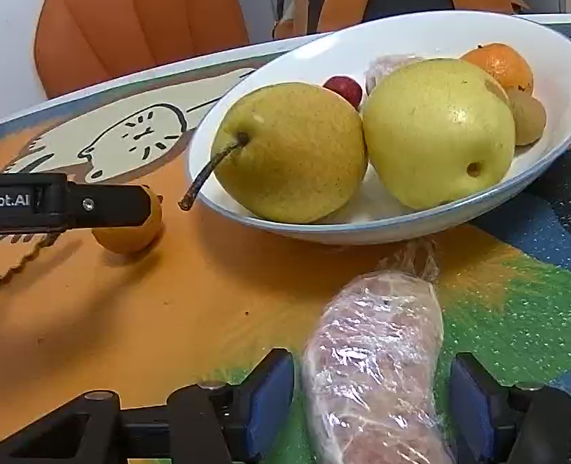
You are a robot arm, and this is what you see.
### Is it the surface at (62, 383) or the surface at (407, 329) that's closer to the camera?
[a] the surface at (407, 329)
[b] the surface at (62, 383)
a

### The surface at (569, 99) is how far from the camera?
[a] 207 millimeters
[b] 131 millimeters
a

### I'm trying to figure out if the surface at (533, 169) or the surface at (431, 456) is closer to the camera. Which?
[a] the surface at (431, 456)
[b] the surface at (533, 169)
a

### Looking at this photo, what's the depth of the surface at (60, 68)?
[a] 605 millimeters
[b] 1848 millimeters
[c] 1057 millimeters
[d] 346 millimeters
c

